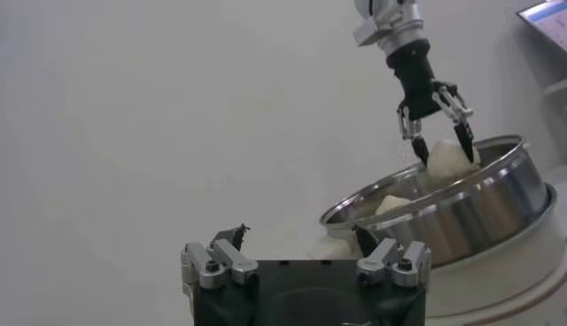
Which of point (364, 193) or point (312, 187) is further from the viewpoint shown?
point (312, 187)

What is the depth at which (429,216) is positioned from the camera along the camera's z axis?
298mm

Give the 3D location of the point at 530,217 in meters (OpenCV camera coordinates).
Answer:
(0.246, 0.049, 0.289)

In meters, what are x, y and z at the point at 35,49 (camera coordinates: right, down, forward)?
(-0.527, -0.252, 0.616)

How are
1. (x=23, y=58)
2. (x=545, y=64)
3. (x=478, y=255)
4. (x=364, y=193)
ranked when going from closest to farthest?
(x=478, y=255) < (x=364, y=193) < (x=23, y=58) < (x=545, y=64)

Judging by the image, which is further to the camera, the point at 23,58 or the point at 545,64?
the point at 545,64

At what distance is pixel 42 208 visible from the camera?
59.1 centimetres

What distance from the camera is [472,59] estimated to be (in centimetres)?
86.7

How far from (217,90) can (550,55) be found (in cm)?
104.9

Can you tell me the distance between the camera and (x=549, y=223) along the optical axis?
0.299 m

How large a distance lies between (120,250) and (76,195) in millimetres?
146

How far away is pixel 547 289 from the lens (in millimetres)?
278

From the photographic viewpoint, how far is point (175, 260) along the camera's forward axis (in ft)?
2.067

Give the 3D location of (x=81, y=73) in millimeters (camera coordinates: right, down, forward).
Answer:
(-442, -205, 632)

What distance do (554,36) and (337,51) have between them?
65.9 centimetres

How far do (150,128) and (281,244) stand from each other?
39.5 centimetres

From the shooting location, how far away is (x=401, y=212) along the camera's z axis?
0.309 meters

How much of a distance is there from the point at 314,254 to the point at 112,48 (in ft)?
2.083

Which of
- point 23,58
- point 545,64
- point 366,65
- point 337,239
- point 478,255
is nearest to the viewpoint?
point 478,255

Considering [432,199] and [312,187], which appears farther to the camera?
[312,187]

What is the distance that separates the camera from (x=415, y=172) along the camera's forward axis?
0.520 metres

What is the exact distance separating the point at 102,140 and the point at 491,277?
2.316 ft

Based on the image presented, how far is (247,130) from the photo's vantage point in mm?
696
